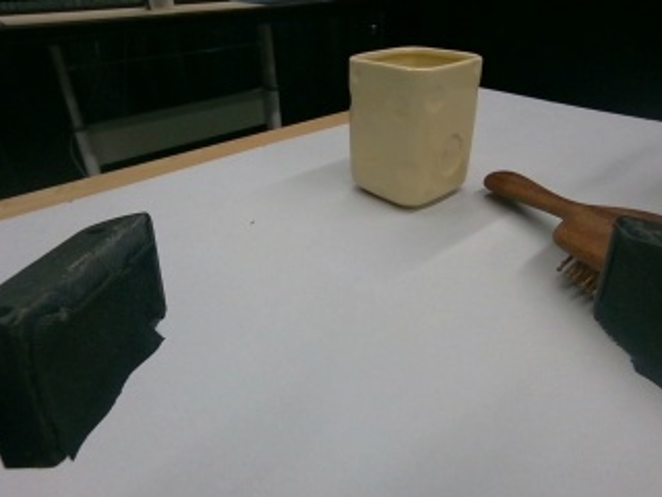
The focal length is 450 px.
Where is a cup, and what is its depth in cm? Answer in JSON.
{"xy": [412, 81], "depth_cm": 30.6}
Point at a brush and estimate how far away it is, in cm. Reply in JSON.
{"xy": [584, 230], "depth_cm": 25.5}
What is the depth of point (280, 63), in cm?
200.1
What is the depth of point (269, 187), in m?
0.410
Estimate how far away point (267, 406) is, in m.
0.199
